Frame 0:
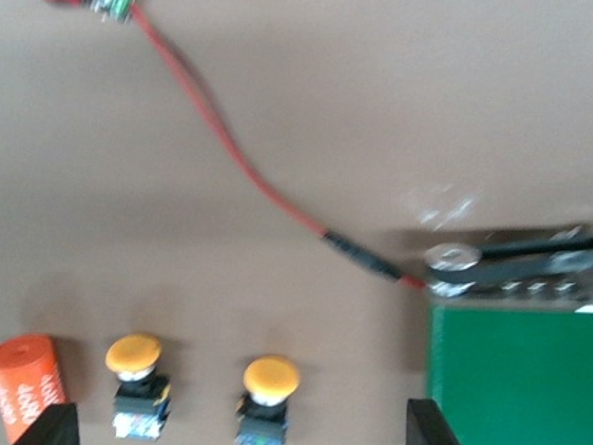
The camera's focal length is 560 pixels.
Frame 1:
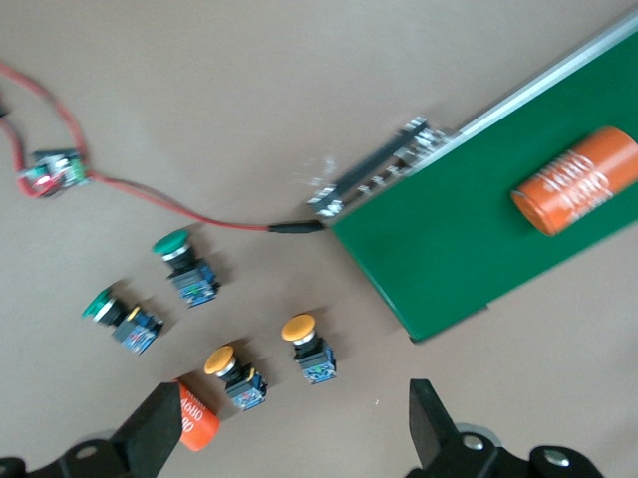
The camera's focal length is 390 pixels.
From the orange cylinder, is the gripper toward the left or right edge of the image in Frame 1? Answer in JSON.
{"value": "left"}

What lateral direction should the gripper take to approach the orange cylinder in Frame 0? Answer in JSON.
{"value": "left"}

